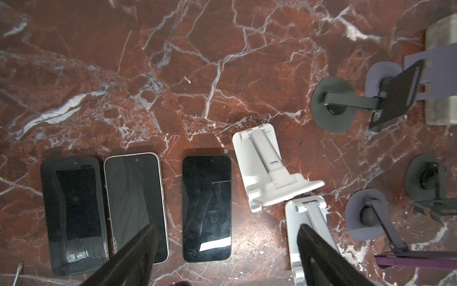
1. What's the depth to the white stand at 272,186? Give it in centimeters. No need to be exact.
Roughly 16 cm.
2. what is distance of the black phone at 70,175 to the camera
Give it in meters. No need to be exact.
Roughly 0.21 m.
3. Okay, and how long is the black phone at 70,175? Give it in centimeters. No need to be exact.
Roughly 15 cm.
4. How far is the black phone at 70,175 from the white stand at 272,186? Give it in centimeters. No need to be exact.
Roughly 25 cm.
